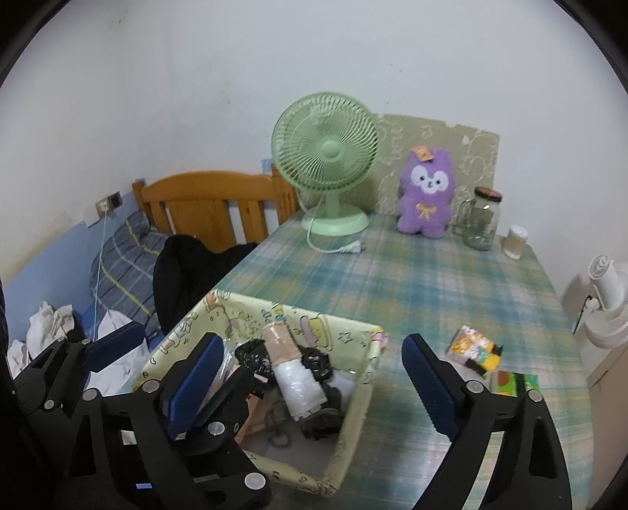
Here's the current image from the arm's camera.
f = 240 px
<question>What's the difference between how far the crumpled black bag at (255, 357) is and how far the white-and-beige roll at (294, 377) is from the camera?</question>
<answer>32 millimeters</answer>
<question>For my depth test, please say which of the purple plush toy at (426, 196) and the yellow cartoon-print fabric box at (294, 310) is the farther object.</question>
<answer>the purple plush toy</answer>
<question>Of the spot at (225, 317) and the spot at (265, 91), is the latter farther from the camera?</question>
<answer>yes</answer>
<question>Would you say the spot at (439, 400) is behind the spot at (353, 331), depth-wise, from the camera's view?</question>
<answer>no</answer>
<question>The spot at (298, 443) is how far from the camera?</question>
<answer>199 millimeters</answer>
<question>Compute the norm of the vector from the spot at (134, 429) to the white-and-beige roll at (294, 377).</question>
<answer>165 millimeters</answer>
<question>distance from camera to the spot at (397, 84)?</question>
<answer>438 millimeters</answer>
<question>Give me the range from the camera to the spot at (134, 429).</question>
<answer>44 millimeters</answer>
